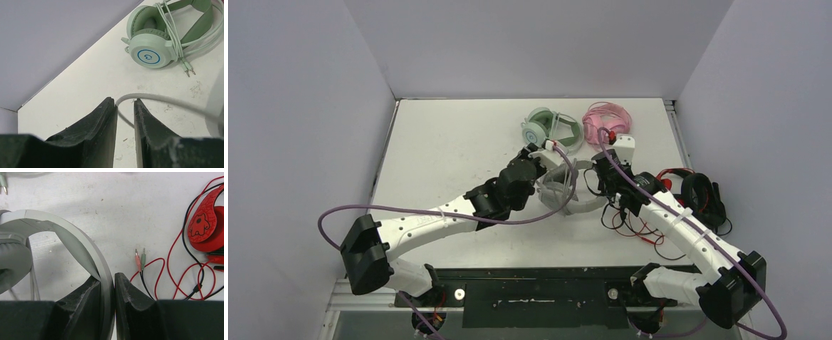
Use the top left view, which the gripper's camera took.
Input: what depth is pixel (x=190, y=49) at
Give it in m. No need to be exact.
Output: The depth is 0.42 m.
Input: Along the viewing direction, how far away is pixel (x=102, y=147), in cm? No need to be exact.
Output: 9 cm or so.
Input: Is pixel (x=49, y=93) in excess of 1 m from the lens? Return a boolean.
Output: False
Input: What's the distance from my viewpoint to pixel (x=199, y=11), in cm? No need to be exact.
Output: Approximately 45 cm.
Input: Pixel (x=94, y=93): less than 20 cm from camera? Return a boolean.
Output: False
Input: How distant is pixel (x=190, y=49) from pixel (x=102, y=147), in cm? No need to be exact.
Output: Best guess: 40 cm.
